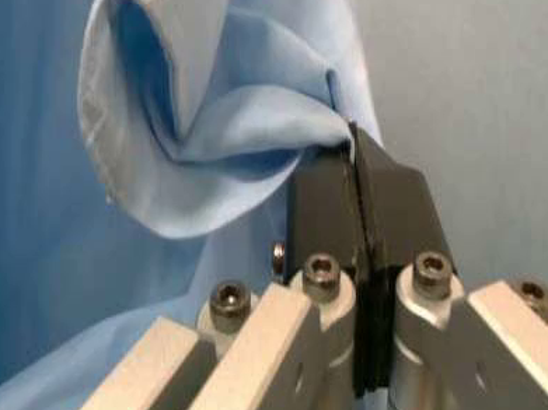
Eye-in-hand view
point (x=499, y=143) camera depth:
46.8 cm
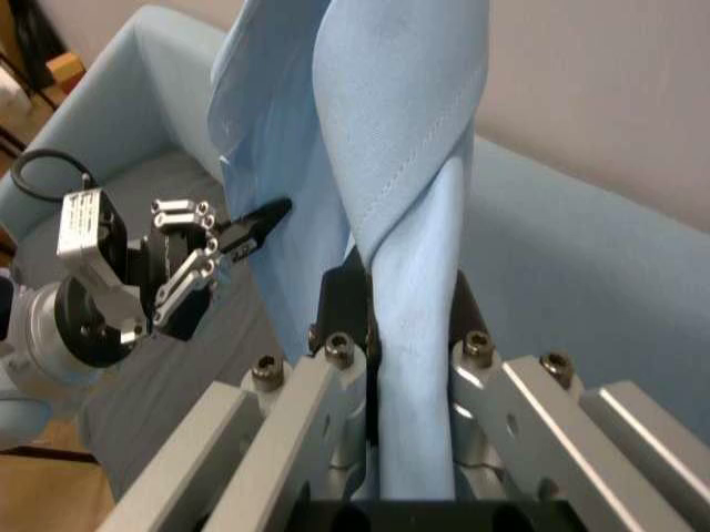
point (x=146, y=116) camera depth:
136.8 cm
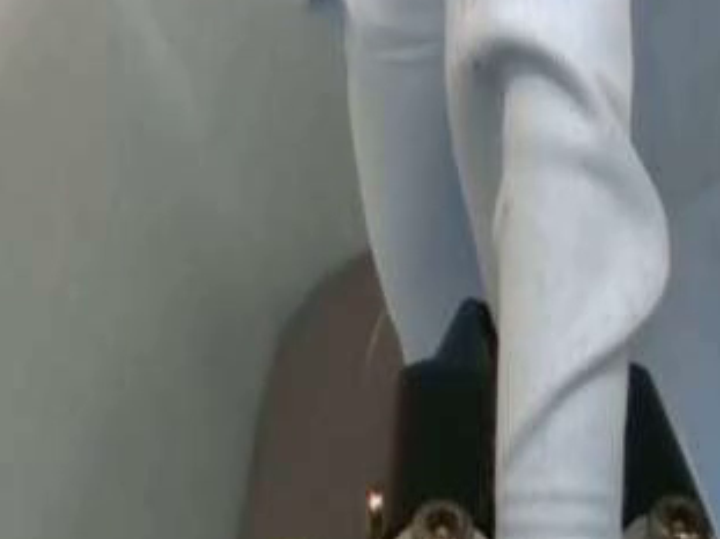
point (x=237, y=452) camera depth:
72.4 cm
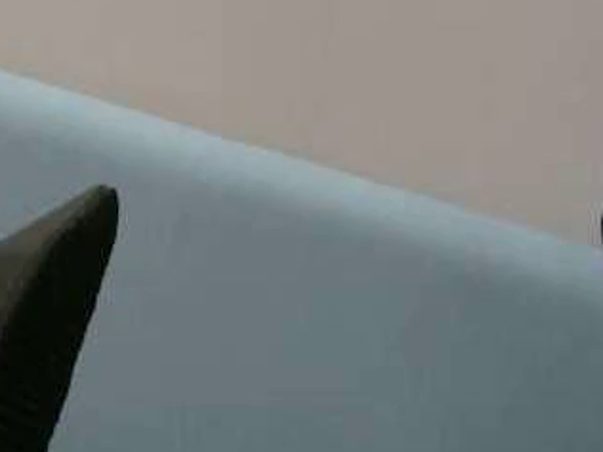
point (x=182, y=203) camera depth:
41.2 cm
